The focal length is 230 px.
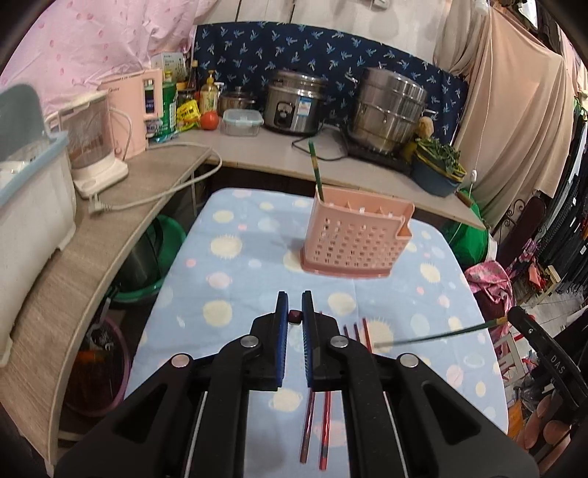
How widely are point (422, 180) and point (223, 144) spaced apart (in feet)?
2.406

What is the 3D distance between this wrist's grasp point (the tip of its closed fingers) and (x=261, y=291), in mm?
244

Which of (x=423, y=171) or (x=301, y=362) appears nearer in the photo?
(x=301, y=362)

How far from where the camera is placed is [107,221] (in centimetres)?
31.0

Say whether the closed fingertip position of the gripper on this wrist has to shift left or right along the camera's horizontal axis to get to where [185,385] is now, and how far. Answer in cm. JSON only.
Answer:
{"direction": "left", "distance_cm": 3.2}

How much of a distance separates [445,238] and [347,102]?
835 mm

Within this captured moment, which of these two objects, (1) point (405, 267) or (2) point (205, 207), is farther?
(2) point (205, 207)

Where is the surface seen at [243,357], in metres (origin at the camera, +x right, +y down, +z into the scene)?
(-0.017, 0.039, 0.066)

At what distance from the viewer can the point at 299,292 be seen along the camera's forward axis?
37.3 centimetres

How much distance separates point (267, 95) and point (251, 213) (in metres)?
0.575

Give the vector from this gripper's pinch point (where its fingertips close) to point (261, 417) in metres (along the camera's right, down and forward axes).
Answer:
(-0.042, 0.191, 0.087)

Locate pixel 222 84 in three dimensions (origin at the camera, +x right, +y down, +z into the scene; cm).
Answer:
(-36.1, -76.9, 89.5)

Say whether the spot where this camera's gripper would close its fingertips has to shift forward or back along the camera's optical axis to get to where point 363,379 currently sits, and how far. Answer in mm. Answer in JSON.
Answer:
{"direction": "back", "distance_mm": 78}

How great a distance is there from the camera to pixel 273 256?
424 millimetres

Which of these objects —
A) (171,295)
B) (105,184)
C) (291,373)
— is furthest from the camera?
(105,184)

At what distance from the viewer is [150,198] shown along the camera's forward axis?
1.238 feet

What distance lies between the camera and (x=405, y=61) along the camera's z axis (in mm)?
753

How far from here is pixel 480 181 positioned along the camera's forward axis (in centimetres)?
100.2

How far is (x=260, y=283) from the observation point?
37.4 centimetres

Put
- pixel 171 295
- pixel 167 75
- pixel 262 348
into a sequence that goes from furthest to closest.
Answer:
pixel 167 75 > pixel 171 295 > pixel 262 348

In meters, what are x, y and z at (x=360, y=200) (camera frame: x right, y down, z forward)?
(0.115, -0.066, 0.381)

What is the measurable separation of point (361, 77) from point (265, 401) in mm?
977

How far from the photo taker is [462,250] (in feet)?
2.804

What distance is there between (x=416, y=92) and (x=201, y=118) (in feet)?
2.646

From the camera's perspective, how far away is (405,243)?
14.78 inches

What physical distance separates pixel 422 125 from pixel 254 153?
726mm

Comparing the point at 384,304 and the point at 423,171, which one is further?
the point at 423,171
